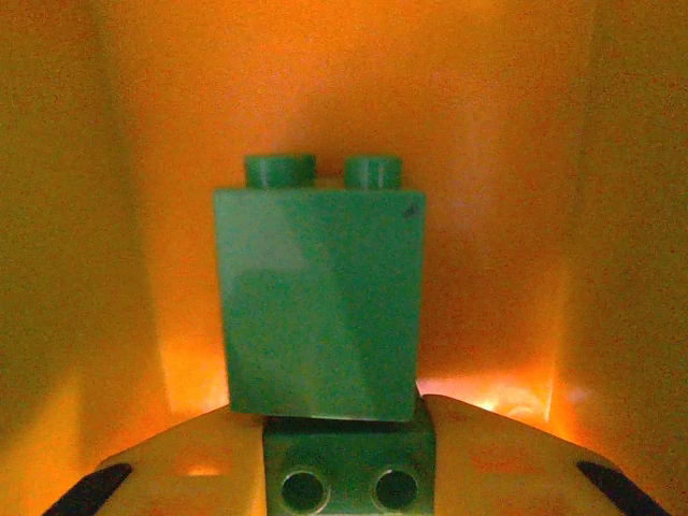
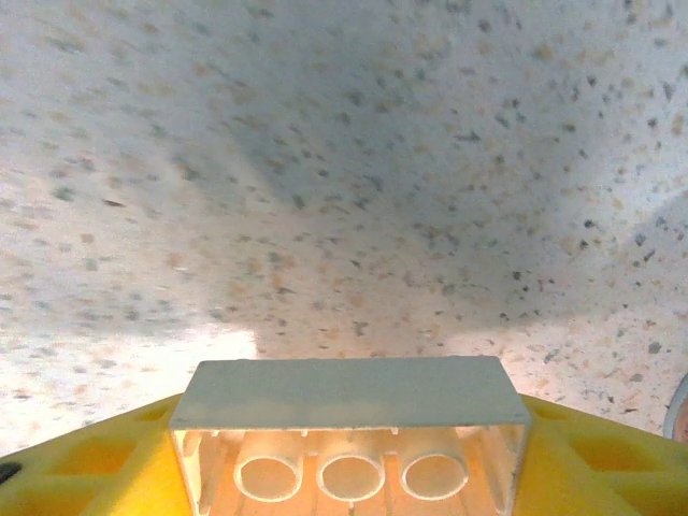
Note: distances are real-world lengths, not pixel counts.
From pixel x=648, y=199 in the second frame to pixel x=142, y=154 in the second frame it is 12 centimetres.
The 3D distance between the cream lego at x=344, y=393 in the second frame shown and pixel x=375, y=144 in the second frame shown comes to 5 centimetres.
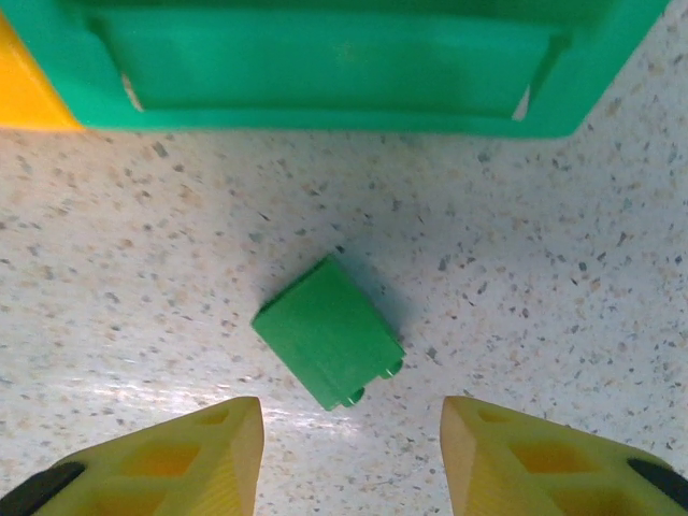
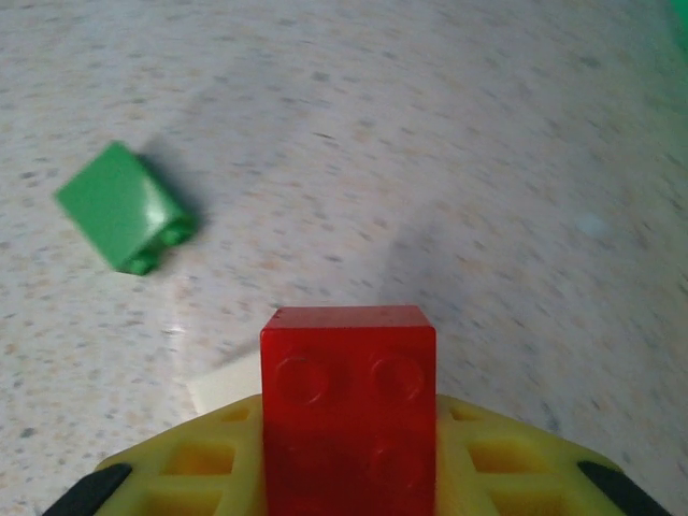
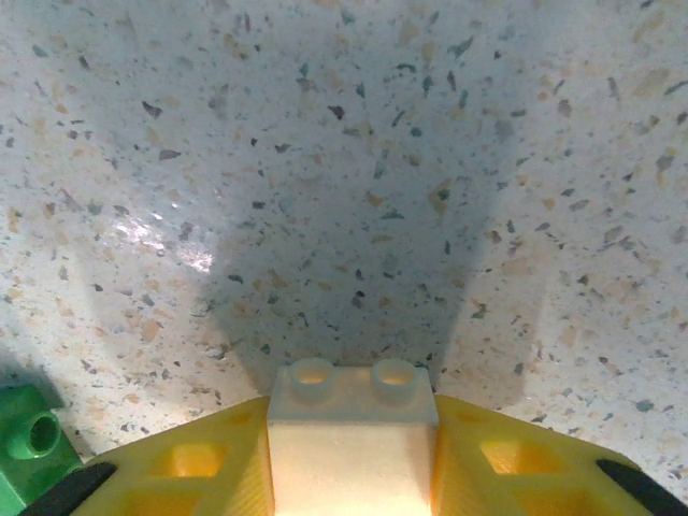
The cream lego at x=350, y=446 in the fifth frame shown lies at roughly 8 centimetres from the camera.
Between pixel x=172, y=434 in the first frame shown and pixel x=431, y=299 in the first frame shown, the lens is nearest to pixel x=172, y=434 in the first frame shown.
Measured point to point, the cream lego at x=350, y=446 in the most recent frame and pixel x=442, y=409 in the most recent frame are 2 centimetres apart.
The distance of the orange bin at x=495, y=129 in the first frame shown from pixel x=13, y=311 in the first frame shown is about 9 centimetres.
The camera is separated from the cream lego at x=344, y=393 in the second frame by 8 centimetres.
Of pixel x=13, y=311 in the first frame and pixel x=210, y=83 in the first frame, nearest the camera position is pixel x=13, y=311 in the first frame.
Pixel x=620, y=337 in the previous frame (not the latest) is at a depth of 15 centimetres.
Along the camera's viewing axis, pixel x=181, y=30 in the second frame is 9 centimetres out.
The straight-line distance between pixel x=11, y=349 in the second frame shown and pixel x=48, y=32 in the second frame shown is 8 centimetres.
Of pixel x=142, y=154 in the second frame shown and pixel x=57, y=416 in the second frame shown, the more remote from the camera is pixel x=57, y=416 in the second frame shown.
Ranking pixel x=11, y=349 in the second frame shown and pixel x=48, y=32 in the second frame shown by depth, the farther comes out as pixel x=11, y=349 in the second frame shown.
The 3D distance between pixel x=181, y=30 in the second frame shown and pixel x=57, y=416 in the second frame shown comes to 11 centimetres.
